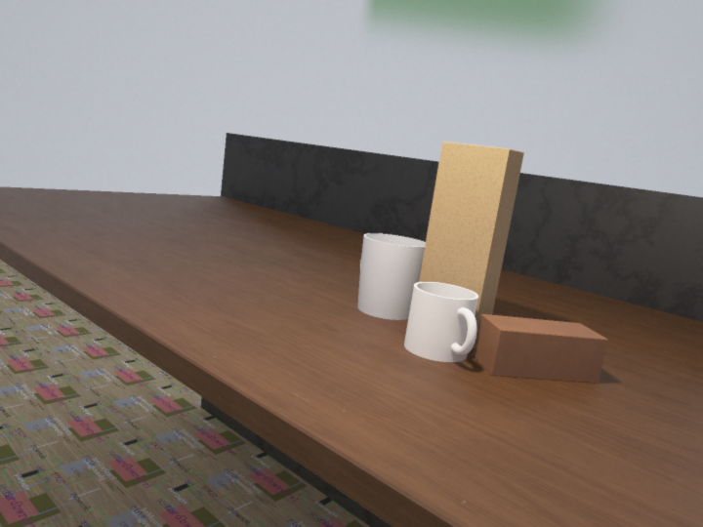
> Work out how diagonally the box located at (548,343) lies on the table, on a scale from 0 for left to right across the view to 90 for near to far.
9°
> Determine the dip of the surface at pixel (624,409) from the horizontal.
0°
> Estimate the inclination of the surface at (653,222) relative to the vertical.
0°
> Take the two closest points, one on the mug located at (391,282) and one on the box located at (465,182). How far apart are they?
2.0 cm
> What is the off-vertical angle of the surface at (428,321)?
0°
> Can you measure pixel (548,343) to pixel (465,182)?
21.2 cm
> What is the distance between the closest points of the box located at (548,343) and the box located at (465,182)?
2.2 cm
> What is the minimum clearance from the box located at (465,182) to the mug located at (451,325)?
0.7 cm
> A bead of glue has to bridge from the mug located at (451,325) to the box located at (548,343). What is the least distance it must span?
0.7 cm
